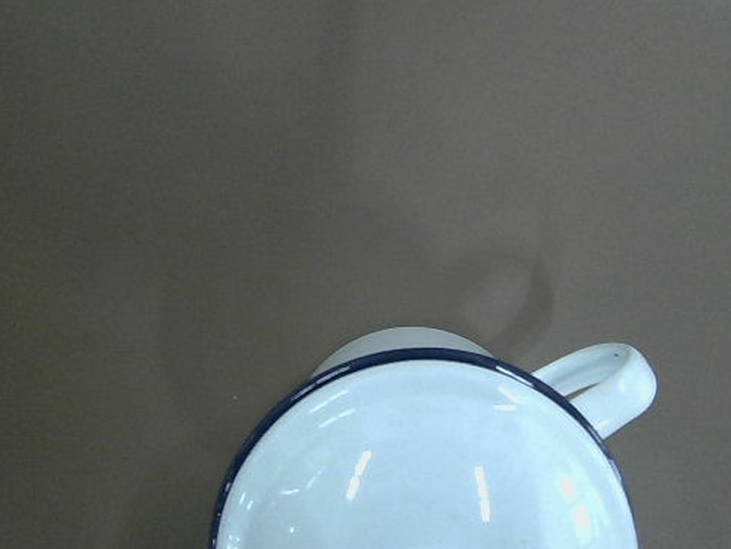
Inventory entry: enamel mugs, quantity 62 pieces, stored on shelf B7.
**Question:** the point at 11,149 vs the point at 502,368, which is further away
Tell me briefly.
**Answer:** The point at 11,149 is the more distant one.

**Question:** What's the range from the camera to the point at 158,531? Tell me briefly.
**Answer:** That's 28.0 cm.

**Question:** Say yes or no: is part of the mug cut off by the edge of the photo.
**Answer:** Yes, at the bottom edge

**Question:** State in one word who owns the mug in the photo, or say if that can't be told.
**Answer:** Unknown

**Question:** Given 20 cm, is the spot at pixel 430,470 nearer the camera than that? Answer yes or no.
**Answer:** Yes

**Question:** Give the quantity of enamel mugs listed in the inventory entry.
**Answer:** The entry lists 62 pieces.

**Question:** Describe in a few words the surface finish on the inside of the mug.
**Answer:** Glossy, with bright light reflections

